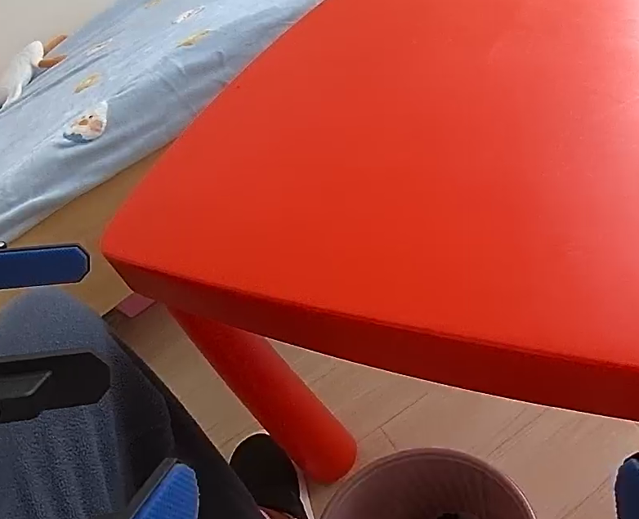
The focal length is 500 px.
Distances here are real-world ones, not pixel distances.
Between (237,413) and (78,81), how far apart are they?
2.876 ft

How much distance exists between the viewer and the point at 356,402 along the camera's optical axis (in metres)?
0.733

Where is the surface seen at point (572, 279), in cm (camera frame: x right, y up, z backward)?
(11.1, -0.7, -20.3)

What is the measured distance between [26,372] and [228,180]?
0.241 metres

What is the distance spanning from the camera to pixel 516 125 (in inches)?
11.37

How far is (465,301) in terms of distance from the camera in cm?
21.6

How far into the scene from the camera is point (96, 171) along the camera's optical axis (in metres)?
0.730

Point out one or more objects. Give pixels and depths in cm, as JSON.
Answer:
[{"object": "pale blue cover", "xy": [158, 61], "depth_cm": 76.4}]

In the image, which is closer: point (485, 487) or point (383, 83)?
point (383, 83)

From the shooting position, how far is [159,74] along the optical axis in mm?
741

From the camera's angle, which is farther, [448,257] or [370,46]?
[370,46]

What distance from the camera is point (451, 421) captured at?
0.660m

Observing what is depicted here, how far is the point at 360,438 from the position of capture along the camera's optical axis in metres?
0.691

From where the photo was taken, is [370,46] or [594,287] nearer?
[594,287]

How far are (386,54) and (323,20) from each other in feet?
0.527

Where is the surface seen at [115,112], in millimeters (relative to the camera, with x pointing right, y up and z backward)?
(-326, 236, -728)

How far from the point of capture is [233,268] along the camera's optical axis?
0.942ft

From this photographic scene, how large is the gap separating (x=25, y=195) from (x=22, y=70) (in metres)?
1.010
